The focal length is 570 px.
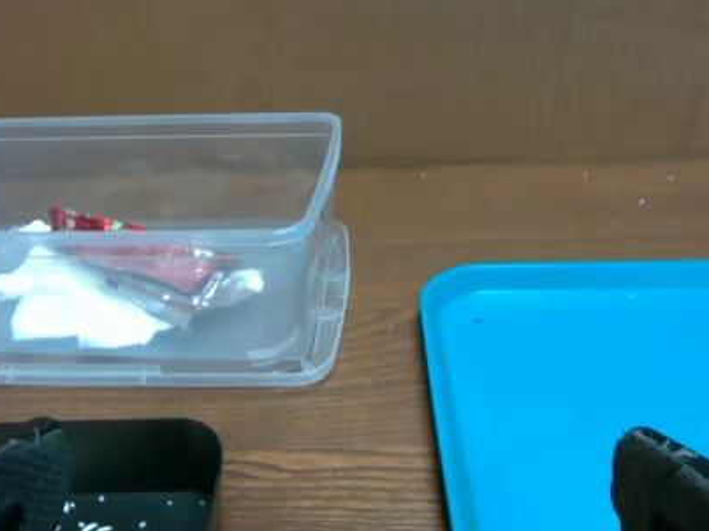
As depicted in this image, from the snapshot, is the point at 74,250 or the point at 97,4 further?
the point at 97,4

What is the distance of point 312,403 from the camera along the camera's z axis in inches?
12.89

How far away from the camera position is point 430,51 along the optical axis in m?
0.540

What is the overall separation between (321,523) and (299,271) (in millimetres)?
122

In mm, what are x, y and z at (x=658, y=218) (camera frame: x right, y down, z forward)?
(262, -40, 492)

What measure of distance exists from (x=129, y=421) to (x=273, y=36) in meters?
0.396

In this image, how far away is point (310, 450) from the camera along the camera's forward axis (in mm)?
300

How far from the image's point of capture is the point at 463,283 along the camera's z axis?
40.5 cm

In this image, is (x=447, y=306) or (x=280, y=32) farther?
(x=280, y=32)

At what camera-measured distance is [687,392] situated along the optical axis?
0.321m

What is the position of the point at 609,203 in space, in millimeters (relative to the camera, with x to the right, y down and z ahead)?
(232, -57, 521)

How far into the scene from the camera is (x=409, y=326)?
1.258ft

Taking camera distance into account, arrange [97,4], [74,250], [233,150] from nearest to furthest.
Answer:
[74,250] → [233,150] → [97,4]

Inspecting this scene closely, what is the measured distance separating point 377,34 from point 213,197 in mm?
223

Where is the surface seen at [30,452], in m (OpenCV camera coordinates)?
(-0.048, 0.028, 0.084)

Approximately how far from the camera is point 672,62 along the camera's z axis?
21.53 inches

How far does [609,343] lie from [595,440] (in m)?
0.082

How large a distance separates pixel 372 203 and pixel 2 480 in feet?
1.558

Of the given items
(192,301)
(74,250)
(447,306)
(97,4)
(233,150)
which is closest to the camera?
(74,250)

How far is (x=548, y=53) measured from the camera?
54.1cm

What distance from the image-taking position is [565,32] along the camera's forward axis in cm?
53.1

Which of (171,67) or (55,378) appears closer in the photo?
(55,378)

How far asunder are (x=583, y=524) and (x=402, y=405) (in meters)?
0.107
